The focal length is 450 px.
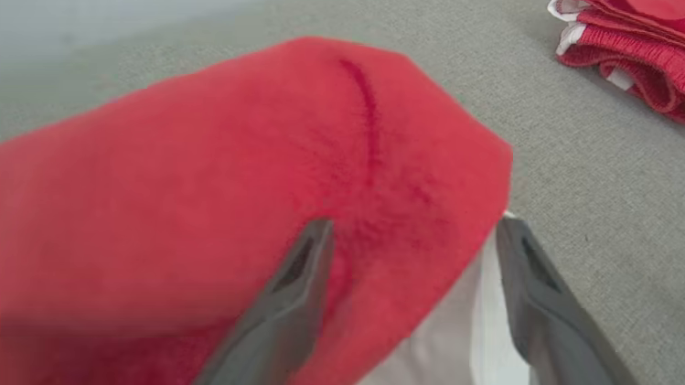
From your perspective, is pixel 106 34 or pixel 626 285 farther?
pixel 106 34

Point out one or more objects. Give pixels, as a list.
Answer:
- garment (190, 170)

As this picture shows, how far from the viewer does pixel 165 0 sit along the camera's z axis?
1.421ft

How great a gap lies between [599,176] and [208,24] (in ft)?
0.89

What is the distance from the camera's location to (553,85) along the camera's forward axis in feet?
0.92

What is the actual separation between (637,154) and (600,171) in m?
0.04

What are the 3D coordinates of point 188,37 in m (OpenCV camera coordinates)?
(-0.100, -0.102, 0.307)

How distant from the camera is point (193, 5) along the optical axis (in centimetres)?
45.1

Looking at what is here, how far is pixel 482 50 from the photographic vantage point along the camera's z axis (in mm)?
298

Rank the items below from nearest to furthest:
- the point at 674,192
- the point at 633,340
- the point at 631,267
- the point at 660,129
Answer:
the point at 633,340, the point at 631,267, the point at 674,192, the point at 660,129

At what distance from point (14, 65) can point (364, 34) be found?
30.1 centimetres

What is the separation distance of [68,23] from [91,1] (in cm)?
2.7

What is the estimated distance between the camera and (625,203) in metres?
0.22

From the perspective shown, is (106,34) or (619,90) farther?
(106,34)

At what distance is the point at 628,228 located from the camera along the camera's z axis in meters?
0.21

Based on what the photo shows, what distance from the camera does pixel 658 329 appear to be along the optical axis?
0.611 feet

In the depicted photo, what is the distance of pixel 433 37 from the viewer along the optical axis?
30.5cm

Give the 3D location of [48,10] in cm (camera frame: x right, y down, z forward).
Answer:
(-23.6, -14.7, 38.6)
